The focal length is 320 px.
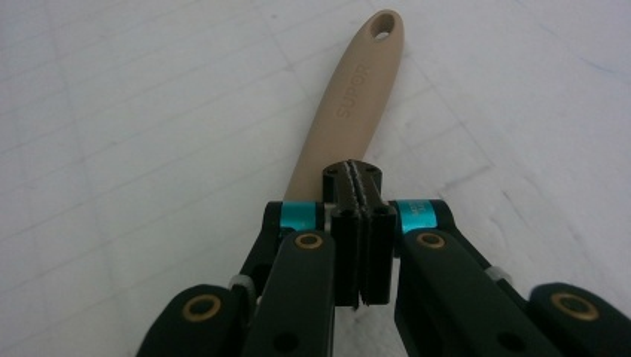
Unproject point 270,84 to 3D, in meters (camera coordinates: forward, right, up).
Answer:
(0.139, -0.019, 0.040)

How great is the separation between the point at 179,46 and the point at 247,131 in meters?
0.059

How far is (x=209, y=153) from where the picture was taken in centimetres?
12.9

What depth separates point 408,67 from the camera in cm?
13.7

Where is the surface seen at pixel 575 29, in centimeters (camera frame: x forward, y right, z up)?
(13.8, 11.2, 6.4)

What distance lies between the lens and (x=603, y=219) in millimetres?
109

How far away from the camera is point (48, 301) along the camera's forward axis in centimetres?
11.4

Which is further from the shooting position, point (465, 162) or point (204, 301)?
point (465, 162)

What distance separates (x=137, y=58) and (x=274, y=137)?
80 millimetres

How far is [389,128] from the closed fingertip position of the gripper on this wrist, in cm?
3.6

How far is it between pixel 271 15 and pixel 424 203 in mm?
120

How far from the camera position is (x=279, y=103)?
13.5cm

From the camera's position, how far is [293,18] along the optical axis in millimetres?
151

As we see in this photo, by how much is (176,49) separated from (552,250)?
17.2cm

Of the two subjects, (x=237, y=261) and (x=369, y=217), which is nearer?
(x=369, y=217)

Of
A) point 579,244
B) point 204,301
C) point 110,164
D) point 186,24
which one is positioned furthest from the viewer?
point 186,24

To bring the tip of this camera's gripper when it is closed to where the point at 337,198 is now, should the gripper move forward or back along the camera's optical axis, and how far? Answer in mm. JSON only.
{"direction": "back", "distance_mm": 29}

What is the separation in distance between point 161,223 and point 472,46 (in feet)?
0.479

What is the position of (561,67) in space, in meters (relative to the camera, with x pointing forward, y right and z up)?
(0.132, 0.101, 0.045)

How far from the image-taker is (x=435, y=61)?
13.7 centimetres

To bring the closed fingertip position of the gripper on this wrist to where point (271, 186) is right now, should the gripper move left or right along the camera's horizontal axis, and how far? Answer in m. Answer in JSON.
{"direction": "left", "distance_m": 0.025}

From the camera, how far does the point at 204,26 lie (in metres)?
0.153

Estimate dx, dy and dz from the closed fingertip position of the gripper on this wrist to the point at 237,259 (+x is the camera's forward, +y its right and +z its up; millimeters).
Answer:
(1, -36, -22)

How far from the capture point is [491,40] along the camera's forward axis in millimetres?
139

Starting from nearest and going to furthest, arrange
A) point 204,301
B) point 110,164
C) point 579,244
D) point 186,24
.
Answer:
point 204,301 < point 579,244 < point 110,164 < point 186,24

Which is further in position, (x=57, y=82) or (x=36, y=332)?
(x=57, y=82)

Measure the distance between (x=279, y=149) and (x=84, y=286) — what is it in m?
0.085
